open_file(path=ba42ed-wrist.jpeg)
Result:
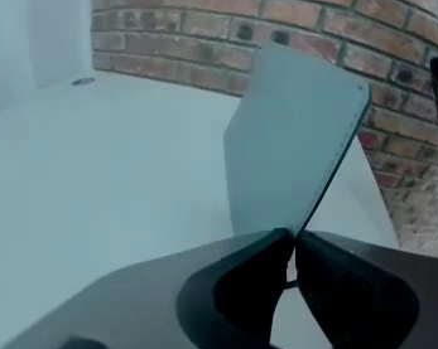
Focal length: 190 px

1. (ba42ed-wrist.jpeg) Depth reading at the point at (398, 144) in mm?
330 mm
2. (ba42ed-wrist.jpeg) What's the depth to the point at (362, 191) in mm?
210 mm
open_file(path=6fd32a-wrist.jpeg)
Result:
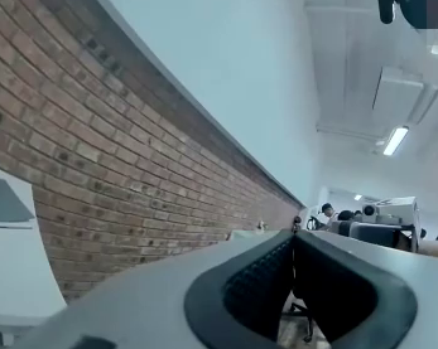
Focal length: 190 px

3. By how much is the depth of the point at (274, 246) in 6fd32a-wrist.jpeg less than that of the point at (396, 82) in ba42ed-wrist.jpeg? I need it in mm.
152 mm
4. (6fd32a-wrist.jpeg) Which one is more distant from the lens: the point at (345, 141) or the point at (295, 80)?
the point at (345, 141)
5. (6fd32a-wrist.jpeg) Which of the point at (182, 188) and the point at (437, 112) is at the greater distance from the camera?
the point at (437, 112)
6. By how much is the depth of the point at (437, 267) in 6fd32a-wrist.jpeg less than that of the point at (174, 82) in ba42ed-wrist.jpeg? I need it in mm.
432 mm
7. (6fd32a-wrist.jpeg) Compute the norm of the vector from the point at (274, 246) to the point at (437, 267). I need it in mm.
74 mm
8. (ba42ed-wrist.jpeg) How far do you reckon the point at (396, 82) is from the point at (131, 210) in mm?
505 mm
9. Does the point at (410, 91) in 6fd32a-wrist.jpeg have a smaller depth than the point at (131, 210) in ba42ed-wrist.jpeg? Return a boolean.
false
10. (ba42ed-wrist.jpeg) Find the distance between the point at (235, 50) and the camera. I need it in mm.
362 mm
